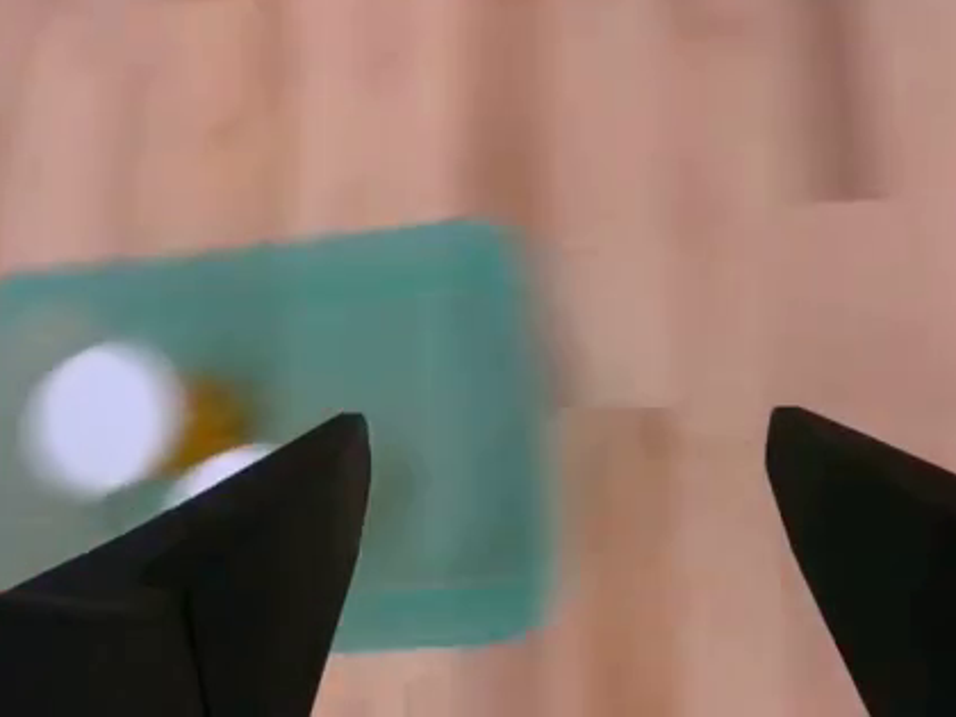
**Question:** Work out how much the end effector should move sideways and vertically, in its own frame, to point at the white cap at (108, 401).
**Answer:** left by 13.2 cm / down by 4.9 cm

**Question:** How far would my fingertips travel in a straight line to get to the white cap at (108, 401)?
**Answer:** 17.9 cm

